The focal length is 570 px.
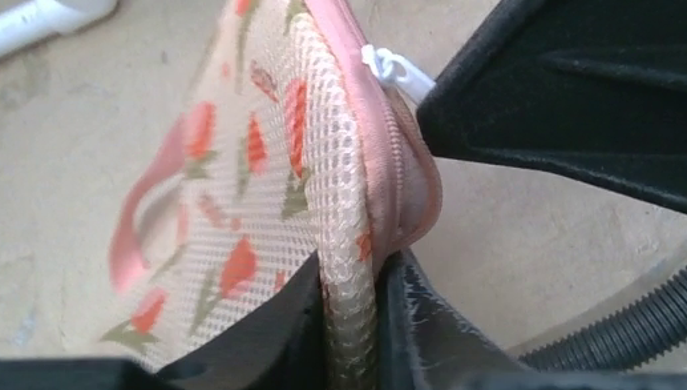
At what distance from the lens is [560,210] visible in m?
0.272

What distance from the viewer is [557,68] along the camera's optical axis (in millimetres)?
90

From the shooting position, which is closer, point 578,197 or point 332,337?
point 332,337

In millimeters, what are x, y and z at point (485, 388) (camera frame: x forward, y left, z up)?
(34, -8, -11)

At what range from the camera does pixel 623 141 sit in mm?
94

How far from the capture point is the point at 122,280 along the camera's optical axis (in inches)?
13.30

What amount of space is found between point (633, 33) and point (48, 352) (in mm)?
376

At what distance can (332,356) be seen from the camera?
116 mm

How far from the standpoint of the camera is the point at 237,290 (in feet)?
0.633

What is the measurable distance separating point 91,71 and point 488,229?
0.297 meters

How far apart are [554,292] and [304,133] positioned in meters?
0.183

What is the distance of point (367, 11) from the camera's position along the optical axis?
33.9cm

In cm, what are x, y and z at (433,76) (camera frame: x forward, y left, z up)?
(31.4, -5.1, 6.6)

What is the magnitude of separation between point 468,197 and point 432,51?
0.088m

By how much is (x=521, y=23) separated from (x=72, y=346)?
34.8 centimetres

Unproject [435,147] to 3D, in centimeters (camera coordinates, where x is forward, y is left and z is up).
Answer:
(11.7, -1.9, 1.0)

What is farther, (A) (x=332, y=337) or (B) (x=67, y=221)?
(B) (x=67, y=221)

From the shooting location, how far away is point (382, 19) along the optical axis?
33.4 cm

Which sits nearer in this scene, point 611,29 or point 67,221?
point 611,29

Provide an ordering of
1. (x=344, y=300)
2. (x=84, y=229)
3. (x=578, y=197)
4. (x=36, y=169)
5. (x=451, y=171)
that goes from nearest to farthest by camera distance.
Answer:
1. (x=344, y=300)
2. (x=578, y=197)
3. (x=451, y=171)
4. (x=84, y=229)
5. (x=36, y=169)

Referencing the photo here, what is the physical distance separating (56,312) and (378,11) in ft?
0.877

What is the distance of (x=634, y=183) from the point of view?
9.2 cm

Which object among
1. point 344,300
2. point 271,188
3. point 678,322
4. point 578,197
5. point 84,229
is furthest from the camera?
point 84,229
